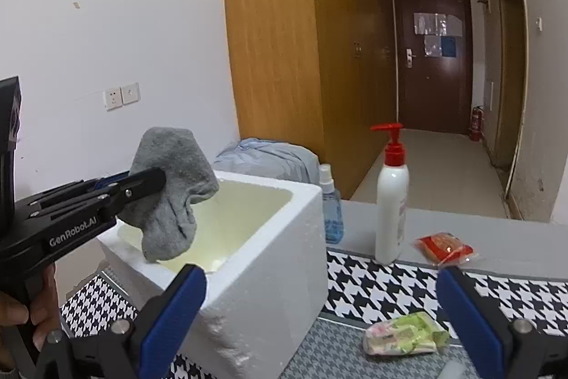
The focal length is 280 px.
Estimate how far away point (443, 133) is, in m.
3.48
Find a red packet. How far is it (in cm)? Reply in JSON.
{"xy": [445, 247], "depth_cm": 37.0}
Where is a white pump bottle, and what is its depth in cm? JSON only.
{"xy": [391, 214], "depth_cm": 34.7}
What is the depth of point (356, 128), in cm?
202.0
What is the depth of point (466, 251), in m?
0.35
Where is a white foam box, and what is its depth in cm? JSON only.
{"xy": [270, 286], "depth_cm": 20.3}
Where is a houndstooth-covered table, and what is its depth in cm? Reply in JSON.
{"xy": [388, 286], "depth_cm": 34.6}
